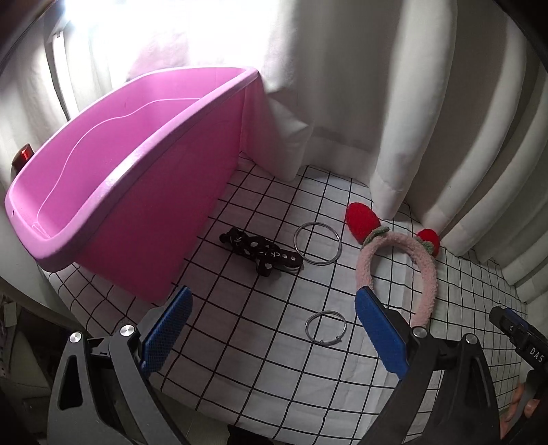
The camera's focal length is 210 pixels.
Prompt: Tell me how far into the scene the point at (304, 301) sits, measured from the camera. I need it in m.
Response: About 0.254 m.

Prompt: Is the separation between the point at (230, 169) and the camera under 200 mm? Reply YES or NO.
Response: NO.

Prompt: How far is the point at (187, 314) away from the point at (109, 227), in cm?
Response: About 7.8 cm.

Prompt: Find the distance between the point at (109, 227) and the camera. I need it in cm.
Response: About 10.6 cm.

